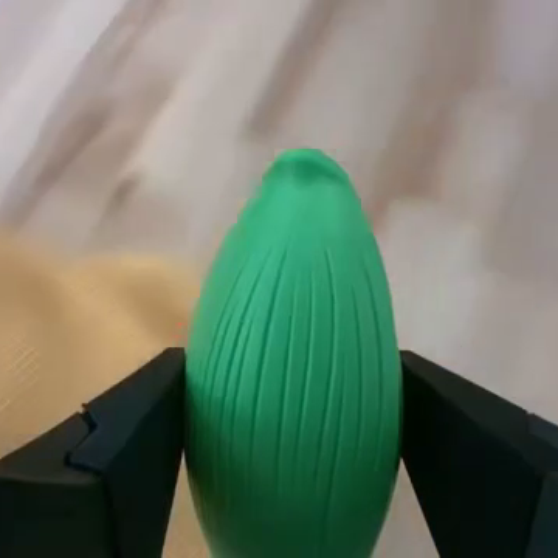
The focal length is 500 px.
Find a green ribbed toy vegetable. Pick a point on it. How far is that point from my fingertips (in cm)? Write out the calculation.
Where the fingertips would meet: pixel (287, 368), depth ~ 11.0 cm
Green ribbed toy vegetable: pixel (295, 365), depth ~ 8.4 cm
Ahead = object depth - fingertip depth = 8.4 - 11.0 = -2.6 cm
Right of the fingertips ~ -0.1 cm
Down from the fingertips ~ -0.5 cm
Distance = sqrt(ahead**2 + right**2 + down**2) = sqrt((-2.6)**2 + (-0.1)**2 + (-0.5)**2) = 2.6 cm
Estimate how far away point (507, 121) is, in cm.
26.6
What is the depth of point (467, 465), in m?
0.074
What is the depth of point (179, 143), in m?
0.272
